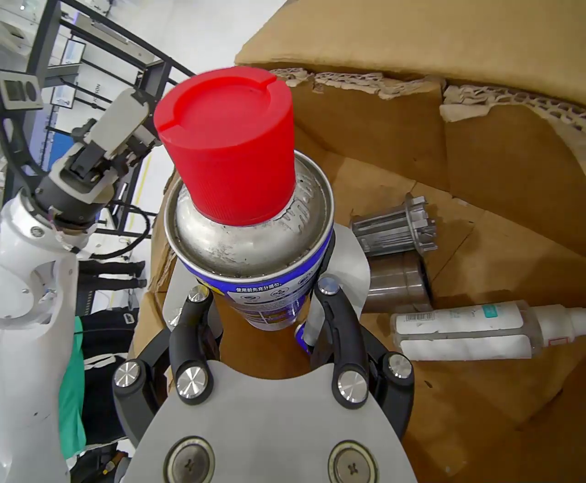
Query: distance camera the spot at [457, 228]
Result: Its depth is about 18.6 cm.
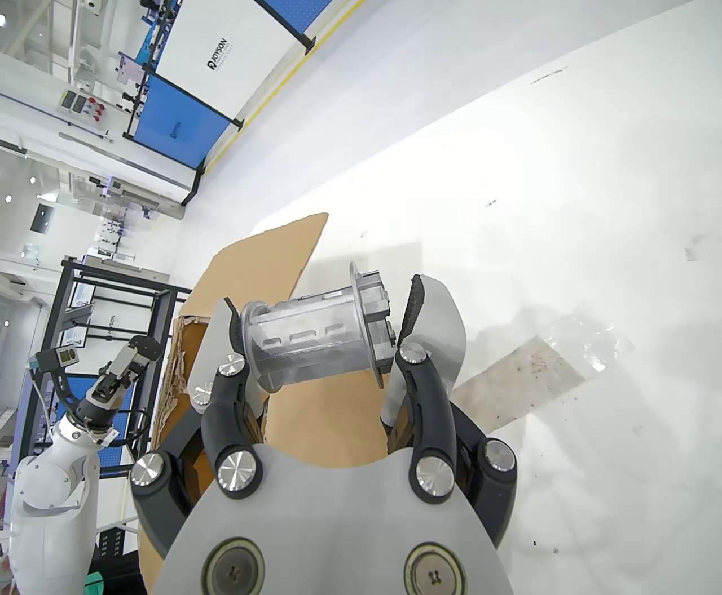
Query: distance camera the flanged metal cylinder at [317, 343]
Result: Its depth is about 11.2 cm.
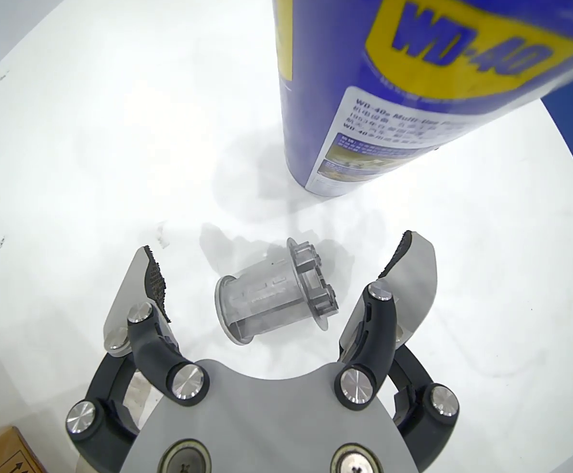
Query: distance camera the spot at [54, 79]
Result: Its depth is about 16.3 cm.
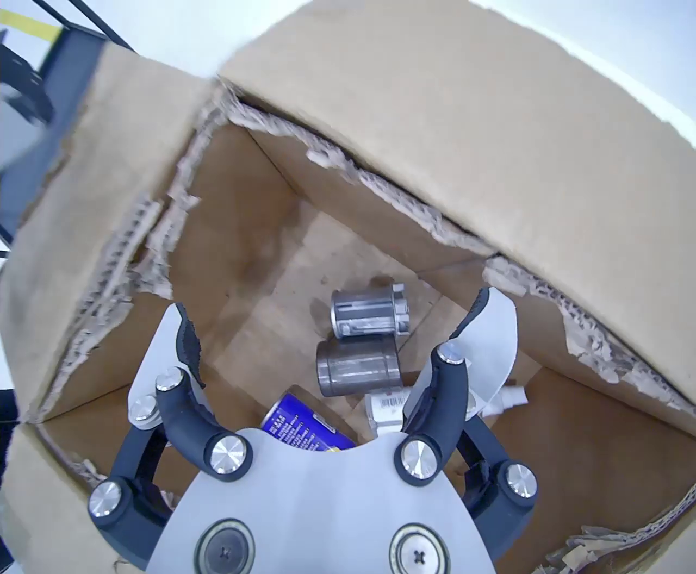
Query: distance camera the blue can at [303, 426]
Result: Its depth is about 22.8 cm.
